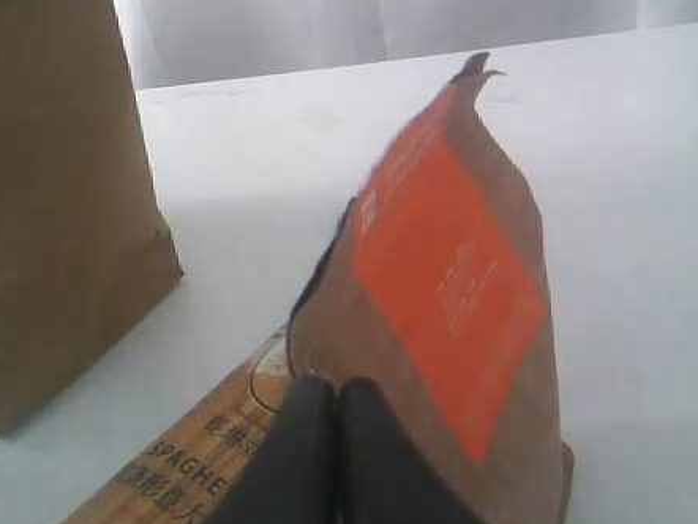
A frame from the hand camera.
checking depth order, the can seen at x=153, y=210 or the spot at pixel x=567, y=166 nearer the camera? No can in view.
I want to know how far the spot at pixel x=27, y=46 is from the camera. Around 32.6 cm.
Which is nearer to the camera, would you say: the spot at pixel x=428, y=51 or the spot at pixel x=379, y=125? The spot at pixel x=379, y=125.
Point to a spaghetti pack, then give the depth in centimeters. x=133, y=520, 30.3 cm
